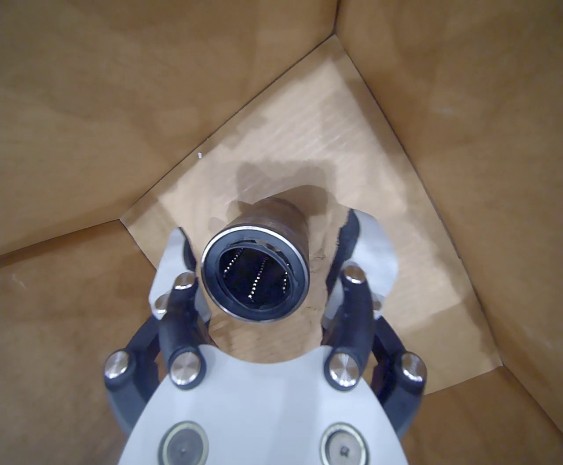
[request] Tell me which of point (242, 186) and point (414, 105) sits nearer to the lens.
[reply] point (414, 105)
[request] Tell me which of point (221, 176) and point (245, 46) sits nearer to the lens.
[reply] point (245, 46)
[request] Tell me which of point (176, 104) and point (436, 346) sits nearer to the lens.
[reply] point (176, 104)
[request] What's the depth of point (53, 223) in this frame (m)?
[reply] 0.113
